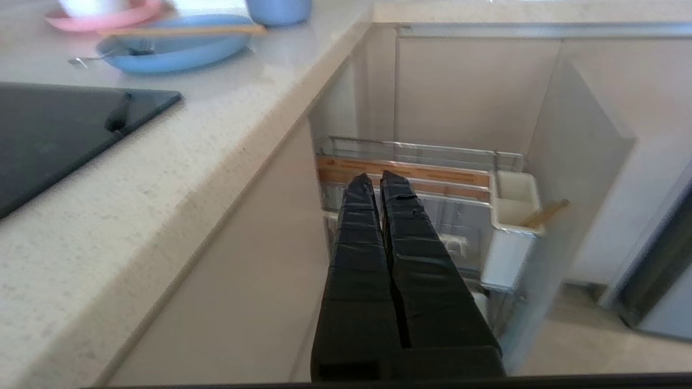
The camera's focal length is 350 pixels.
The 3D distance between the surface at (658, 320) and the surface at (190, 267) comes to 46 inches.
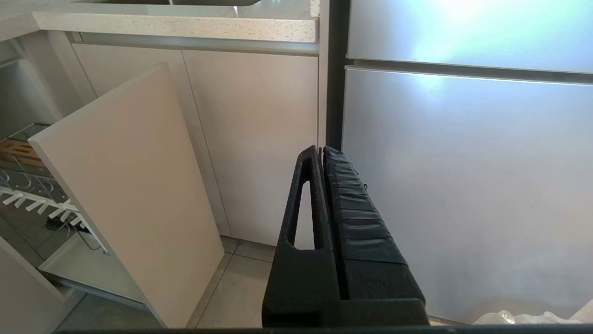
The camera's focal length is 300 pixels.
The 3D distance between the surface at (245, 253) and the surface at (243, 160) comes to 16 inches.
